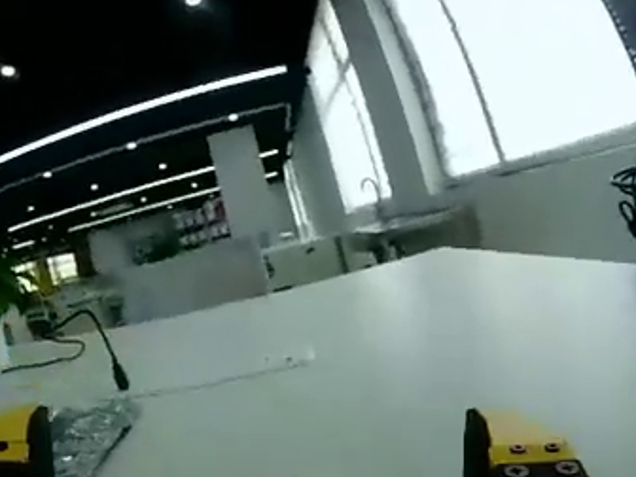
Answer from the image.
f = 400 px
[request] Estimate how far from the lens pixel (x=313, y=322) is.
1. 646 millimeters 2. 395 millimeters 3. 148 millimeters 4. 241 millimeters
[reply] 1.
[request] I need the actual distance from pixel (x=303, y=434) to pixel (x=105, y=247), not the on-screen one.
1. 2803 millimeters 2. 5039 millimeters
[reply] 2.
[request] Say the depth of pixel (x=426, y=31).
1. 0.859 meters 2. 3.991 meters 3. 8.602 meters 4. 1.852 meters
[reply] 4.
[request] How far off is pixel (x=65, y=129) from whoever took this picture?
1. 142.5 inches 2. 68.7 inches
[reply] 1.
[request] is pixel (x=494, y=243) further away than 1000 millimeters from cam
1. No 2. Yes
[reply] 2.
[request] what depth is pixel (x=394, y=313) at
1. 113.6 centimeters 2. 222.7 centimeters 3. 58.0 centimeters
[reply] 3.
